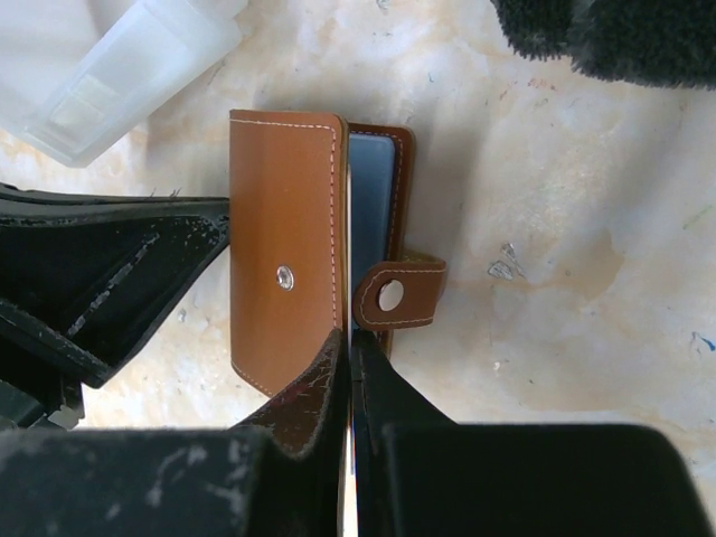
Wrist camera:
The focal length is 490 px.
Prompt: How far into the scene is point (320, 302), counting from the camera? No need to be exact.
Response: 15 centimetres

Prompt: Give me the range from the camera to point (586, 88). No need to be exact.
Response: 13 centimetres

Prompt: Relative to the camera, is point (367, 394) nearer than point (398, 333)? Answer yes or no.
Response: yes

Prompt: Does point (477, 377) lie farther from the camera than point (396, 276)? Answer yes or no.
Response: yes

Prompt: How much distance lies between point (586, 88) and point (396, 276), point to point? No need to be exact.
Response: 7 centimetres

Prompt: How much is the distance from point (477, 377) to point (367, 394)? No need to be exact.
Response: 8 centimetres

